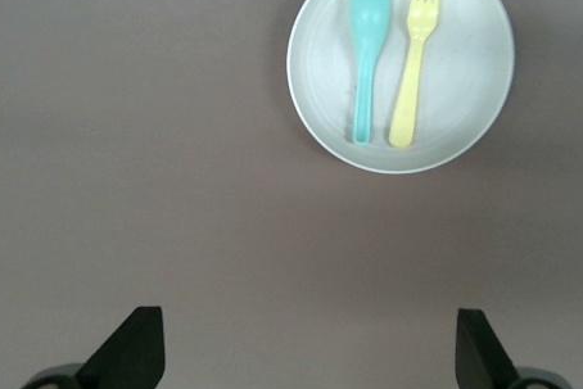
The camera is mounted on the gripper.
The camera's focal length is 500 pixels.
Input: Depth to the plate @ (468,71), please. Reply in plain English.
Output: Its depth is about 45.2 cm.
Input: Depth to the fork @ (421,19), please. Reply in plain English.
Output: Its depth is about 42.8 cm.
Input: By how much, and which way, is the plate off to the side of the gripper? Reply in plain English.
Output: 12.4 cm right, more or less.
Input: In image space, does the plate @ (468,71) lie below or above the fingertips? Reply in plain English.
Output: In the picture, the plate @ (468,71) is above the fingertips.
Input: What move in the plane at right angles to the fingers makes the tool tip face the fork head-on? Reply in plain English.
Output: Go 7.9 cm right and 15.3 cm up.
